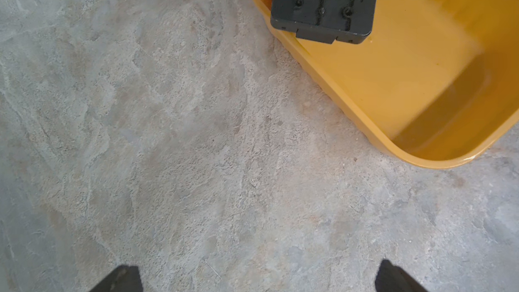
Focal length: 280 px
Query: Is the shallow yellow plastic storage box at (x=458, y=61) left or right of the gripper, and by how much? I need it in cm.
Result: right: 19.3
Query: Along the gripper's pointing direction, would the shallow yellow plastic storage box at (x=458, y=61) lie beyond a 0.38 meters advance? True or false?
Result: False
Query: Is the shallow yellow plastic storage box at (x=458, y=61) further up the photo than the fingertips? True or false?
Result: True
